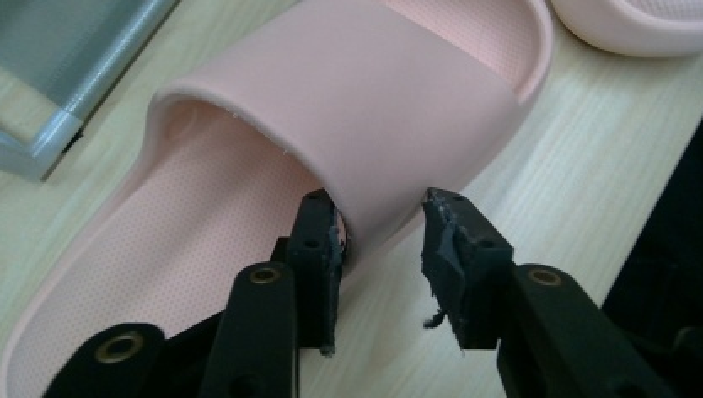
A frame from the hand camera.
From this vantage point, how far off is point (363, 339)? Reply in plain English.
The z-distance from the camera to point (363, 339) is 0.160 metres.
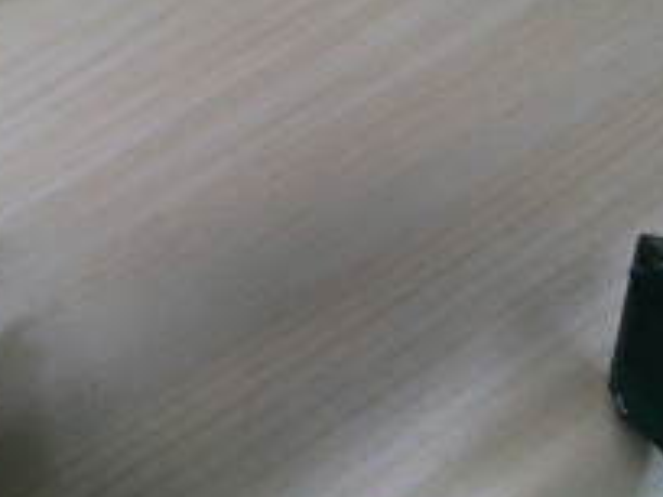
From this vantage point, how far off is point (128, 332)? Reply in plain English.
The z-distance from the camera to point (128, 332) is 0.101 metres.
